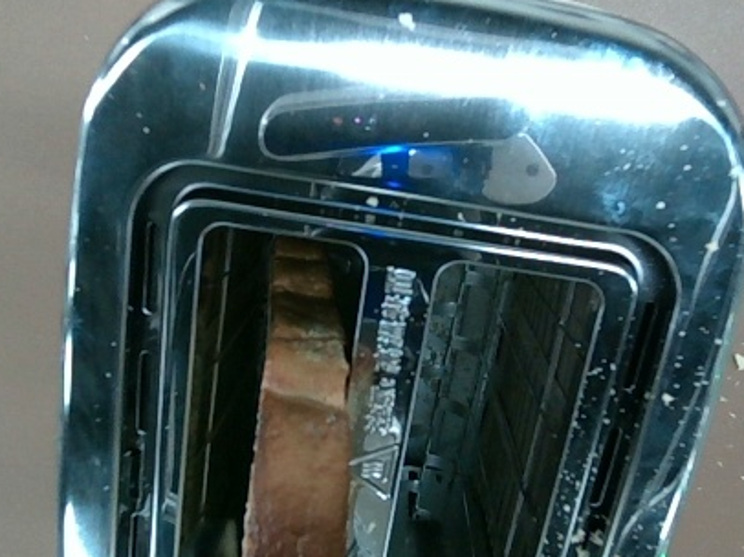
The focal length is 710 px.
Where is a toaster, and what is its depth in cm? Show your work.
Pixel: (514, 167)
Edges: (73, 201), (711, 403)
Apparent size = √((711 − 73)² + (403 − 201)²) = 669 px
True size ≈ 14.7 cm
Distance = focal length × true size / apparent size = 710 × 14.7 / 669 = 15.6 cm
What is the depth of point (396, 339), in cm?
15.7
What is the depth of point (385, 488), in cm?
16.8
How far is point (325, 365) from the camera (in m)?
0.155
